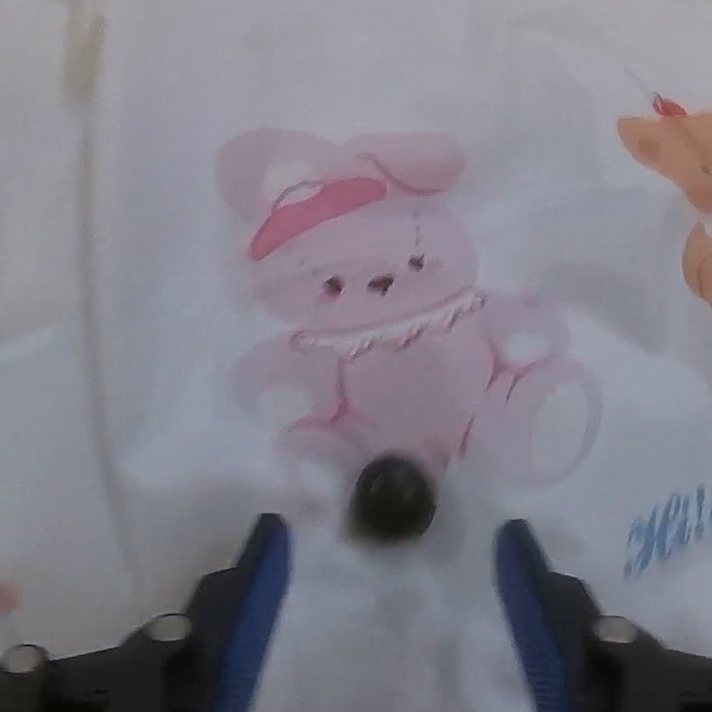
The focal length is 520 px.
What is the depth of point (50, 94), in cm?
16.7
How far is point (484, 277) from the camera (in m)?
0.173
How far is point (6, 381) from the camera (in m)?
0.136
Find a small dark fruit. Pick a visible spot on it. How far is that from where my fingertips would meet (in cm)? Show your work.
Where the fingertips would meet: pixel (390, 534), depth ~ 13.1 cm
Small dark fruit: pixel (392, 497), depth ~ 14.4 cm
Forward = object depth - fingertip depth = 14.4 - 13.1 = 1.3 cm
Right of the fingertips ~ 0.0 cm
Down from the fingertips ~ -0.7 cm
Total distance = sqrt(forward**2 + right**2 + down**2) = sqrt(1.3**2 + 0.0**2 + (-0.7)**2) = 1.5 cm
